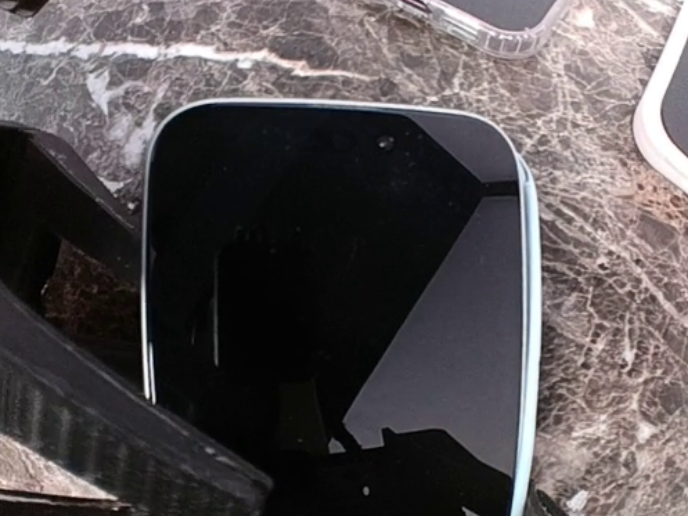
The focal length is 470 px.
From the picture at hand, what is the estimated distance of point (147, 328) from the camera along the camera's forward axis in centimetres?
7.9

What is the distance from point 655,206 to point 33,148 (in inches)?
6.08

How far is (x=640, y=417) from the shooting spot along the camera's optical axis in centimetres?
10.0

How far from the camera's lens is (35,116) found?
0.14 m

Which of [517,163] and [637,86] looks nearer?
[517,163]

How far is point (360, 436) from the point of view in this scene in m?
0.08

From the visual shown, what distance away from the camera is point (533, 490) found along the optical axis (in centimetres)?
8.7

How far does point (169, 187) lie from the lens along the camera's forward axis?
0.08 metres

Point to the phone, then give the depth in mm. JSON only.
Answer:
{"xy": [331, 296], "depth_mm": 86}

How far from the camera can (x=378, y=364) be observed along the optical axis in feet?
0.28

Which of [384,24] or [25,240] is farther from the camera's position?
[384,24]

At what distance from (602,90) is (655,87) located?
0.02m

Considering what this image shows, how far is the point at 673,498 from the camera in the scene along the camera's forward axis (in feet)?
0.31

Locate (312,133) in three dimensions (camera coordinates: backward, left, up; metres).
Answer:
(-0.085, 0.006, 0.023)

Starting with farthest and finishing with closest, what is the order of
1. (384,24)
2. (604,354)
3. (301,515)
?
(384,24), (604,354), (301,515)

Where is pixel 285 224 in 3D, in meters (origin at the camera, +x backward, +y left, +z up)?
(-0.085, 0.010, 0.006)

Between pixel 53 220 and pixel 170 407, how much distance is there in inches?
1.93
